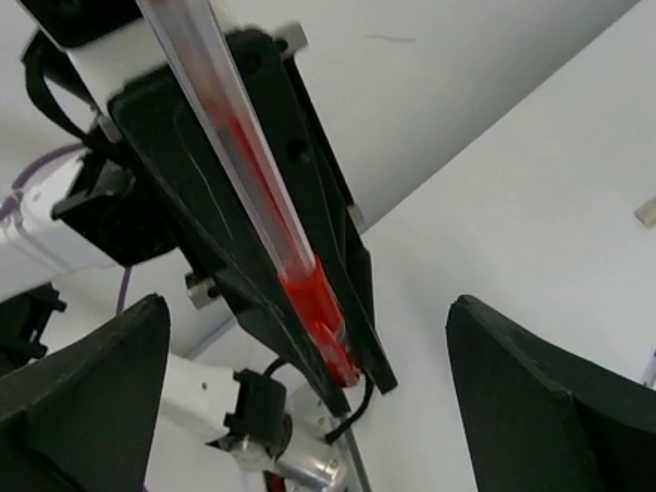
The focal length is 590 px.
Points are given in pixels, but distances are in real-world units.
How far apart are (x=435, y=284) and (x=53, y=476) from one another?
669 mm

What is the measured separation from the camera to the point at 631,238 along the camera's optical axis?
59.5cm

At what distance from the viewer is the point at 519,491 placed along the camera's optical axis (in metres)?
0.102

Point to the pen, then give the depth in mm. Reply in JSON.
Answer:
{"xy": [227, 141], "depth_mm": 99}

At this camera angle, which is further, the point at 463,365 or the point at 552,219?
the point at 552,219

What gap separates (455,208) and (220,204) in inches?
24.63

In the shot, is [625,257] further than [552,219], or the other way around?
[552,219]

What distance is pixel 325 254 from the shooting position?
187 millimetres

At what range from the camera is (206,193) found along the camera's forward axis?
0.191 metres

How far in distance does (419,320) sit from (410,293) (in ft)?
0.147

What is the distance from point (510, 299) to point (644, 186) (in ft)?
0.601

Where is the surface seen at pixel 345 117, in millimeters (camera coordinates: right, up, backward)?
(26, 190, -863)

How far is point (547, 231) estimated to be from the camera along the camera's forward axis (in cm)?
66.5

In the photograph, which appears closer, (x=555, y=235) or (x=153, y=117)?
(x=153, y=117)

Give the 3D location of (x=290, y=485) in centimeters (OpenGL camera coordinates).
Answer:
(-4.2, -27.0, -67.4)

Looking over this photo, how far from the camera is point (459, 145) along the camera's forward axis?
0.939m

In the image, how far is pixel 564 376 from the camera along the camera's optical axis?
0.092 m

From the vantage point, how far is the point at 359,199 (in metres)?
0.954
